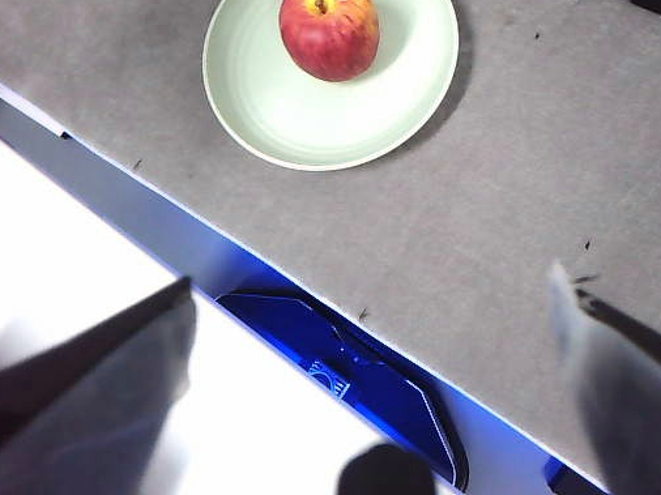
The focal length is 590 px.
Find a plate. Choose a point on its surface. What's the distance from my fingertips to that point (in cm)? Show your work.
Where the fingertips would meet: pixel (376, 293), depth ≈ 13.4 cm
Plate: pixel (276, 111), depth ≈ 46.2 cm
Forward = object depth − fingertip depth = 46.2 − 13.4 = 32.8 cm
Right of the fingertips ≈ -7.9 cm
Down from the fingertips ≈ -7.9 cm
Straight-line distance = √(forward² + right² + down²) = √(32.8² + (-7.9)² + (-7.9)²) = 34.7 cm
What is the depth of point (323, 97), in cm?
46.1
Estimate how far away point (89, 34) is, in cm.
51.2
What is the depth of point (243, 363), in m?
0.412
